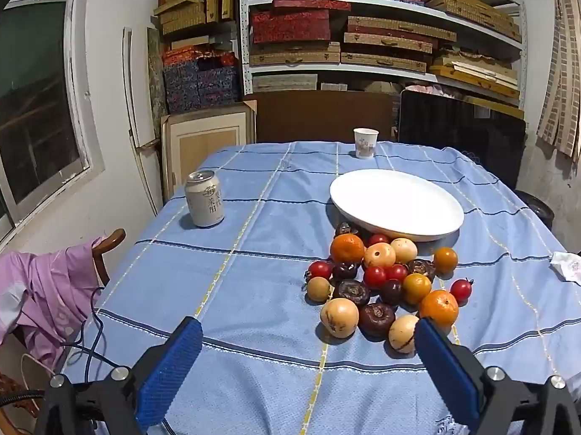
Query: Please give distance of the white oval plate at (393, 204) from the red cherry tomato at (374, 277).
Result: 23.2 cm
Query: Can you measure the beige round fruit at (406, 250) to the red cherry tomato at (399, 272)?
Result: 4.6 cm
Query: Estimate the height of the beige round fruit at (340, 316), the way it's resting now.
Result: 3.3 cm
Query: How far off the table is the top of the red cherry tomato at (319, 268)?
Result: 2.2 cm
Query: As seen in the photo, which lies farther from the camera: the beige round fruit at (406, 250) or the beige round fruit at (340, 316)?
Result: the beige round fruit at (406, 250)
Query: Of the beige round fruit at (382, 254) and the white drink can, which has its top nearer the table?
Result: the beige round fruit
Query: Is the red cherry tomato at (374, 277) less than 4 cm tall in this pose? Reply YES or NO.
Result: YES
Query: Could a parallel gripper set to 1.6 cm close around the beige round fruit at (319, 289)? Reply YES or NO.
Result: NO
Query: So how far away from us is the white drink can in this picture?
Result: 39.7 cm
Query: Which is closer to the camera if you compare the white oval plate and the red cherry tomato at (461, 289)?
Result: the red cherry tomato
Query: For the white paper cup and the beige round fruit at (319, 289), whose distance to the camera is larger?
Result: the white paper cup
